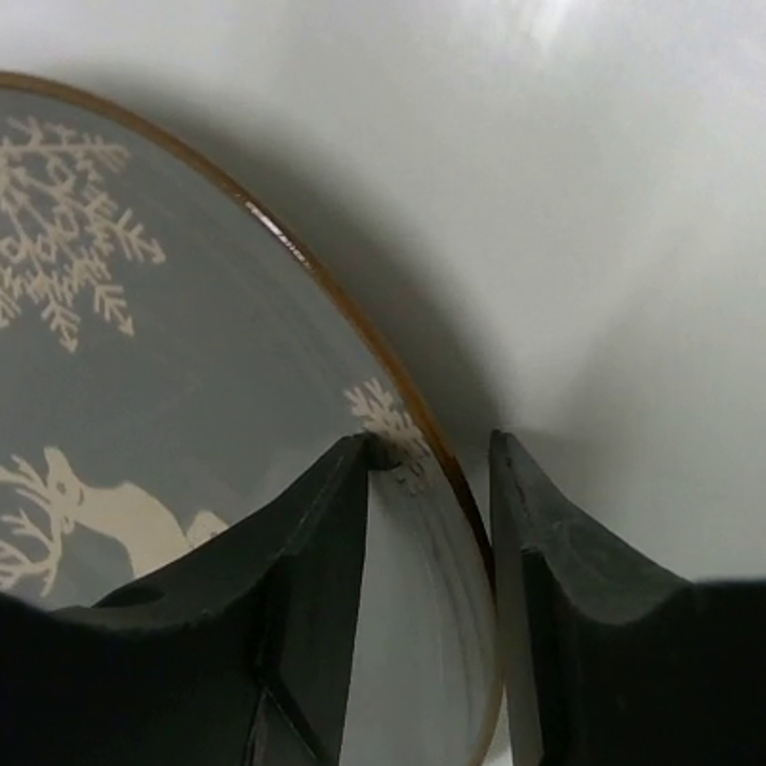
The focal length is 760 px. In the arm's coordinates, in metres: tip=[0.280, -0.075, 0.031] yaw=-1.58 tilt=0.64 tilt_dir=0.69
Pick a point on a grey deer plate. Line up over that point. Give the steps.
Grey deer plate: pixel (73, 368)
Where the gripper would land: (430, 451)
Offset right in the picture ≈ -0.096 m
Offset up in the picture ≈ 0.002 m
Picture right, in the arm's axes = (cos(yaw), sin(yaw)) = (cos(-1.58), sin(-1.58)) = (-0.009, -1.000)
Picture up, in the arm's axes = (-sin(yaw), cos(yaw)) = (1.000, -0.009)
Move = offset right * picture right + offset up * picture up = -0.096 * (-0.009, -1.000) + 0.002 * (1.000, -0.009) = (0.003, 0.096) m
Goal = tip + move = (0.280, -0.075) + (0.003, 0.096) = (0.283, 0.021) m
Distance to move = sqrt(0.003^2 + 0.096^2) = 0.096 m
Lined up already (within 0.02 m)? 0.096 >= 0.02, so no
